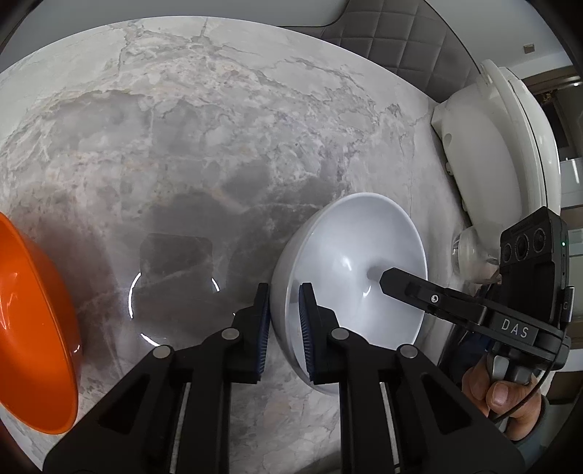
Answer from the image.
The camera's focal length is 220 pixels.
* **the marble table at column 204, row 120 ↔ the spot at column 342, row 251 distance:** 12.2 centimeters.
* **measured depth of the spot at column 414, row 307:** 12.7 centimeters.
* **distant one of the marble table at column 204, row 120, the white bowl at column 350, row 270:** The white bowl.
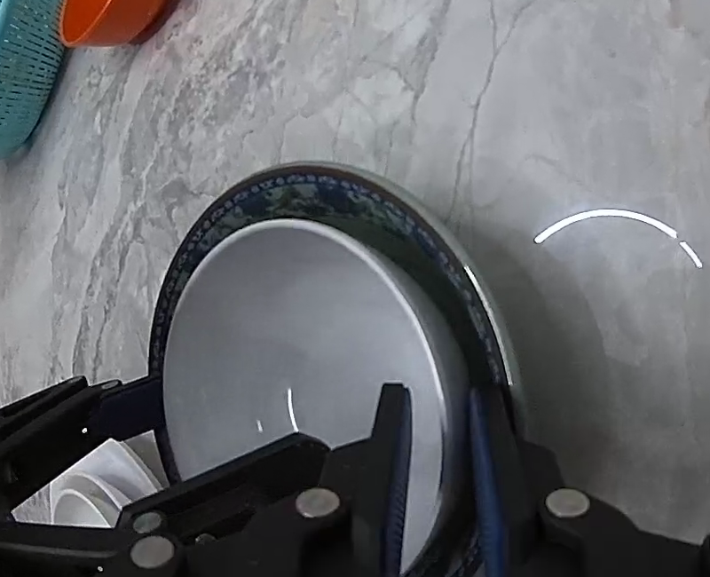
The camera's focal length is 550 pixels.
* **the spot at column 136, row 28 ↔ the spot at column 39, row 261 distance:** 21.6 centimeters.
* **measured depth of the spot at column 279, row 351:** 17.3 centimeters.
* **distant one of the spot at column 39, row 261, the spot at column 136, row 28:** The spot at column 39, row 261.
